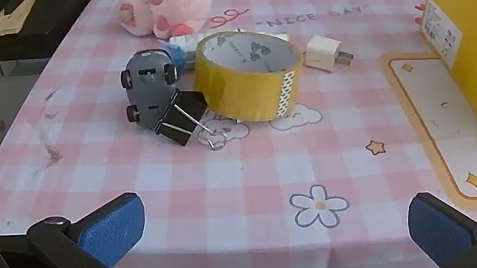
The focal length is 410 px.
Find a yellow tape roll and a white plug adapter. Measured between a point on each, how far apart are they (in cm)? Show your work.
Yellow tape roll: pixel (246, 74), depth ≈ 30.8 cm
White plug adapter: pixel (326, 52), depth ≈ 39.3 cm
Gap across the image ≈ 7.5 cm
Depth gap = 39.3 - 30.8 = 8.5 cm
Straight-line distance = √(gap across the image² + depth gap²) = √(7.5² + 8.5²) = 11.3 cm
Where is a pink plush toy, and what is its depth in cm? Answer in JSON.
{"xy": [165, 1], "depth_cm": 41.3}
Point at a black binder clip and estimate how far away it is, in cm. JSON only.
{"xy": [182, 118], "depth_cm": 30.6}
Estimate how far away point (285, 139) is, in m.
0.33
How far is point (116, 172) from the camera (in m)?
0.29
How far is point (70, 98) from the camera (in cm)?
36.0
